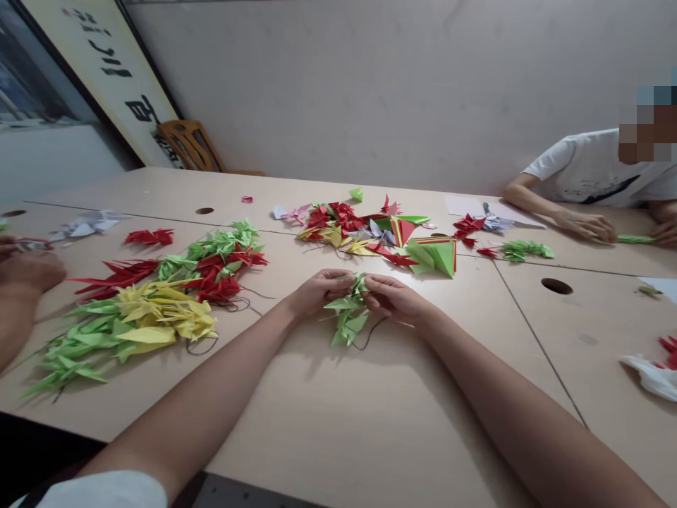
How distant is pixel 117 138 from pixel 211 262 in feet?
6.08

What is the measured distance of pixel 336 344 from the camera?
33.1cm

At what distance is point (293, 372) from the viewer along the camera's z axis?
0.980ft

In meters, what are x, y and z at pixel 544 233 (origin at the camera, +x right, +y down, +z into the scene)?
(0.624, -0.084, 0.687)

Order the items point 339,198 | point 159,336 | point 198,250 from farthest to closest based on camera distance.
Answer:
point 339,198 > point 198,250 > point 159,336

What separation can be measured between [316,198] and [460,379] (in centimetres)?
73.8

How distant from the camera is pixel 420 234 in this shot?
634 millimetres

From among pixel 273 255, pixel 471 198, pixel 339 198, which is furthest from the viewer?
pixel 471 198

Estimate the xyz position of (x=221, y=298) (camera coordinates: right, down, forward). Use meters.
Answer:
(-0.210, 0.105, 0.392)

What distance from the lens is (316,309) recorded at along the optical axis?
359mm

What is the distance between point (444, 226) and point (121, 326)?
783mm

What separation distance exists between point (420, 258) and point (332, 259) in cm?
20.1

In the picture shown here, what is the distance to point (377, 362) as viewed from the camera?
12.40 inches

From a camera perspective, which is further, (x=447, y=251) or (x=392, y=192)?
(x=392, y=192)

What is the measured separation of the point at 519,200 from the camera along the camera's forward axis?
32.32 inches

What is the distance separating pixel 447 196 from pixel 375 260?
0.59 m

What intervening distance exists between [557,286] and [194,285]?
741 mm

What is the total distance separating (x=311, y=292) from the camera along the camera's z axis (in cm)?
33.1

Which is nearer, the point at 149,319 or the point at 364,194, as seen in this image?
the point at 149,319

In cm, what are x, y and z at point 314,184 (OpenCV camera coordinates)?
(-10.1, -38.1, 92.7)

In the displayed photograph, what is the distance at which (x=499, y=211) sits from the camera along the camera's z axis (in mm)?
797

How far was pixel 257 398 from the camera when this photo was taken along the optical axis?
26.7cm

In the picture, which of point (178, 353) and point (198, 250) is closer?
point (178, 353)
